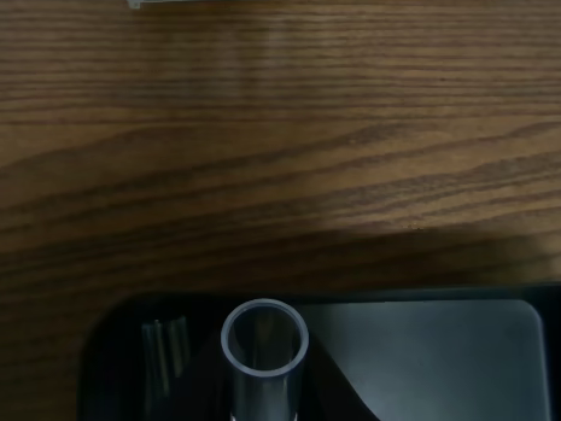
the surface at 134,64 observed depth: 0.172 meters.
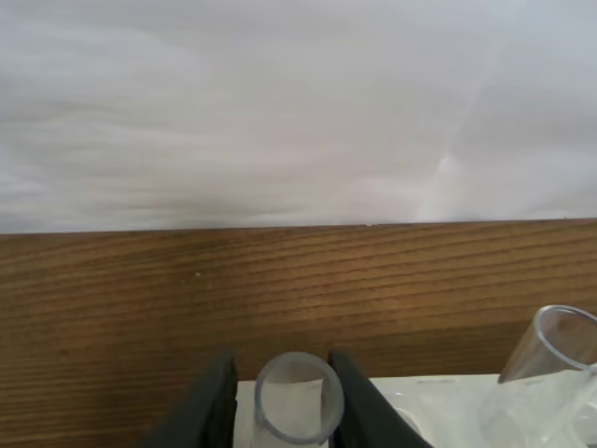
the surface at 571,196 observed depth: 0.296 meters.
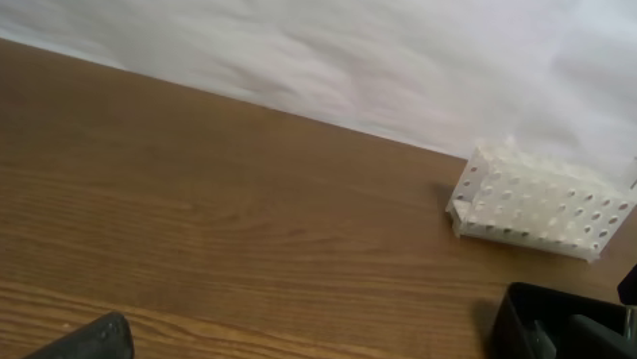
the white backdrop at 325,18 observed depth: 0.566 meters.
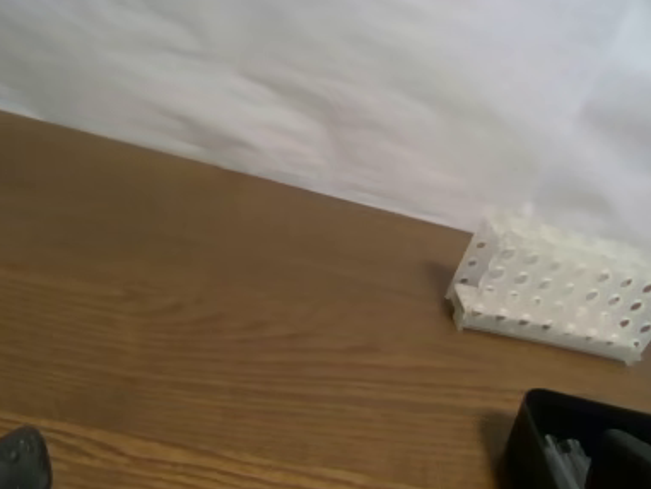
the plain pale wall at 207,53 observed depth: 0.569 meters.
